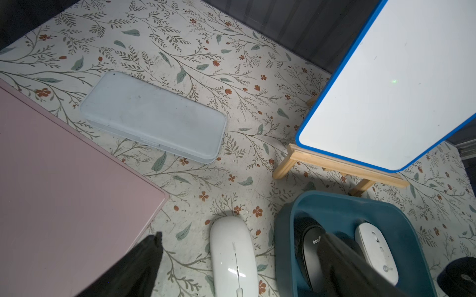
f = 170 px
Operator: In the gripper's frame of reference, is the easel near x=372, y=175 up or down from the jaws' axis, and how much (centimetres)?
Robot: 7.0cm down
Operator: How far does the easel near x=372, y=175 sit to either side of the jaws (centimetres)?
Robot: 21.8cm right
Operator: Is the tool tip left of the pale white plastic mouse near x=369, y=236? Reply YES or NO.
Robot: YES
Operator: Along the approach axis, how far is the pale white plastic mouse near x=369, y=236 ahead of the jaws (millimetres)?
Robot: 137mm
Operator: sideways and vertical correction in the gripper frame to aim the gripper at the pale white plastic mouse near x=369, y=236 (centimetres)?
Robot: 23.6cm right and 17.9cm down
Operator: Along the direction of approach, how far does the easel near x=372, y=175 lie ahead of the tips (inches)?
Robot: 6.2in
